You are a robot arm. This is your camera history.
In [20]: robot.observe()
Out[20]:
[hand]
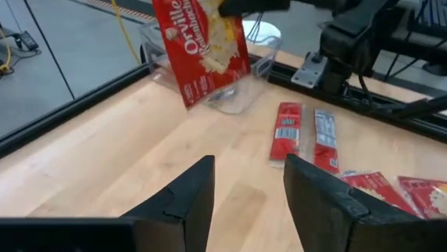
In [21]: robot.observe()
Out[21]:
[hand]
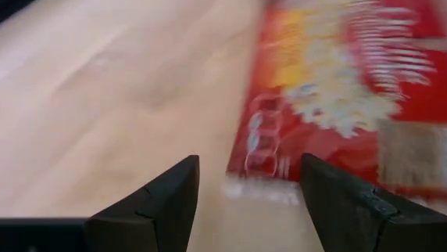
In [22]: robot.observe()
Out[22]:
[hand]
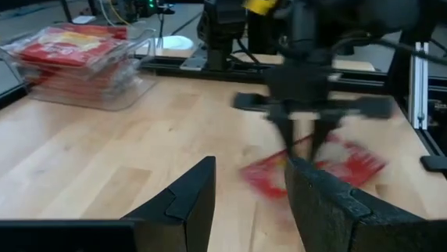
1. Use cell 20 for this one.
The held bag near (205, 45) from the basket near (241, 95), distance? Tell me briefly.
About 247 millimeters apart.
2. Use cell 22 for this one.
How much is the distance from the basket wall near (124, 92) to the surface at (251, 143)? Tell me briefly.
Around 281 millimeters, point to point.
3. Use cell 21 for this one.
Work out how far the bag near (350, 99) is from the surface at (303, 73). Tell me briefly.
Close to 26 millimeters.
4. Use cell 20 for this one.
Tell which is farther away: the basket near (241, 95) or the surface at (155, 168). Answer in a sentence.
The basket near (241, 95) is farther.
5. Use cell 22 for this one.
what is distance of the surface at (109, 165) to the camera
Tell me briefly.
345 millimeters from the camera.
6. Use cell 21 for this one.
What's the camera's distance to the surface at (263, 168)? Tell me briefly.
110 millimeters from the camera.
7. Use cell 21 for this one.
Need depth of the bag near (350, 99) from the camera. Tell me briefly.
117 millimeters, roughly.
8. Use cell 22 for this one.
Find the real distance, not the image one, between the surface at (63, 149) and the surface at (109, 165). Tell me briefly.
Roughly 88 millimeters in a straight line.
